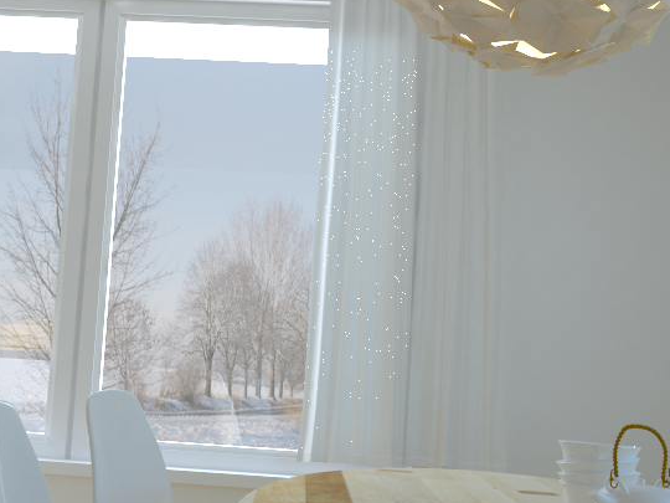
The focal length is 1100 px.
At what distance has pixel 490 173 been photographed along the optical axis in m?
4.38

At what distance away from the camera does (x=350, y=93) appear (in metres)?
4.45

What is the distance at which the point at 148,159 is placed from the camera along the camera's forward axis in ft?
14.8

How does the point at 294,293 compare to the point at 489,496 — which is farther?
the point at 294,293

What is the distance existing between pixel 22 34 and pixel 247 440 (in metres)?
1.94

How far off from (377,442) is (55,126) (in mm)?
1850

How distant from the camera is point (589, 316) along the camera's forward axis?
4.41 m

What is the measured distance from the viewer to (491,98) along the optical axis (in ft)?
14.5

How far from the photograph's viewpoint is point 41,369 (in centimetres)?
442

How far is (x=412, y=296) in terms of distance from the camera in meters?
4.35

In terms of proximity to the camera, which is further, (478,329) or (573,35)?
(478,329)

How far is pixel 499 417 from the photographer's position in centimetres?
429

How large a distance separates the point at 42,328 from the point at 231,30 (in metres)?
1.47

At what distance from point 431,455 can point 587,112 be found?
4.91 ft

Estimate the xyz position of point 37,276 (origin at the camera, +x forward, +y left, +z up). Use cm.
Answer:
(445, 123, -10)

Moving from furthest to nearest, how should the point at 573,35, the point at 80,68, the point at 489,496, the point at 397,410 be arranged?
the point at 80,68
the point at 397,410
the point at 489,496
the point at 573,35

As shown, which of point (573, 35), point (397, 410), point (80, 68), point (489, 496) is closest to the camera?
point (573, 35)

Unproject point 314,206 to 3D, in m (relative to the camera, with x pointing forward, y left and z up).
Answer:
(4.52, 0.09, 0.18)

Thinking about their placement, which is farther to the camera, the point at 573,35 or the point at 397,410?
the point at 397,410

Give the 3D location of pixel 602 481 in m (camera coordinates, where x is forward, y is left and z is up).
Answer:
(2.09, -0.49, -0.42)

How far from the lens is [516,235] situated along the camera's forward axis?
444 cm

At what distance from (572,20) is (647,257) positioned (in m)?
2.60

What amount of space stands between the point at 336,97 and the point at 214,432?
1.43 meters
